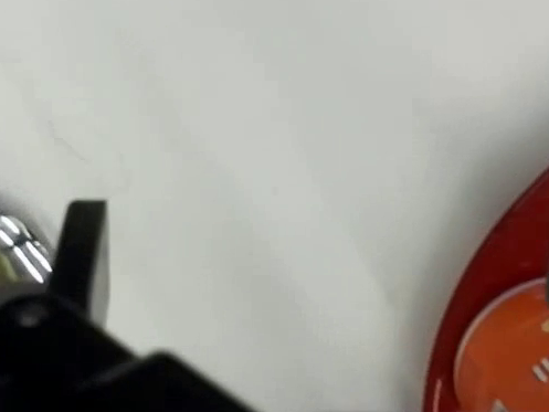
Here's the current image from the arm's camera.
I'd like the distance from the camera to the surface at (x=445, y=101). I'd estimate 27.9 centimetres.
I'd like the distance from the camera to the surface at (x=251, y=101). I'd estimate 28.9 centimetres.
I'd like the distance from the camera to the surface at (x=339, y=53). I'd estimate 27.9 centimetres.
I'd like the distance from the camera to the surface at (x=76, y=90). I'd estimate 29.9 centimetres.
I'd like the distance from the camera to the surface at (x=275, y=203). I'd estimate 29.9 centimetres.
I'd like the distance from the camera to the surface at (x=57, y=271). I'd estimate 12.5 centimetres.
